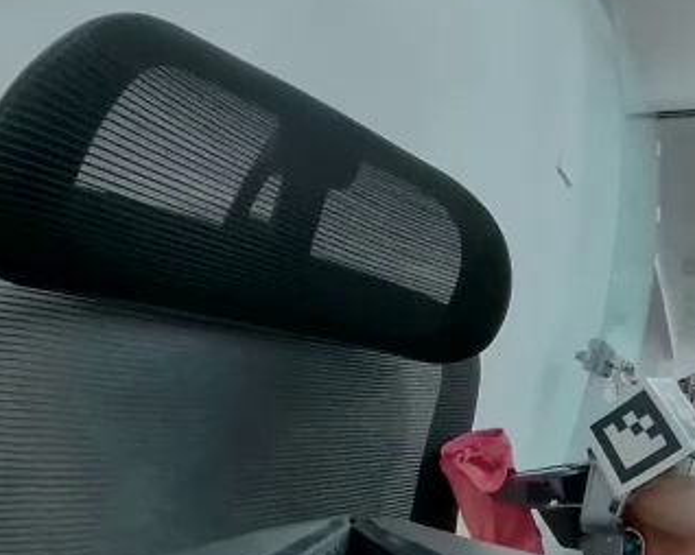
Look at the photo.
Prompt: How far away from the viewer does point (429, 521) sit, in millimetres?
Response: The z-distance from the camera to point (429, 521) is 295 mm.

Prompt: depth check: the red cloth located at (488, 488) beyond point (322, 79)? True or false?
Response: False

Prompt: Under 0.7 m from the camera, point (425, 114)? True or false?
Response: True

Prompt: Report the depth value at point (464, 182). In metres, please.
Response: In camera coordinates, point (464, 182) has a depth of 0.500 m.

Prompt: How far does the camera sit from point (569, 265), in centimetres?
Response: Seen from the camera, point (569, 265) lies at a depth of 73.1 cm.

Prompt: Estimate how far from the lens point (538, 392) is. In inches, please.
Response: Point (538, 392) appears at a camera distance of 26.2 in.

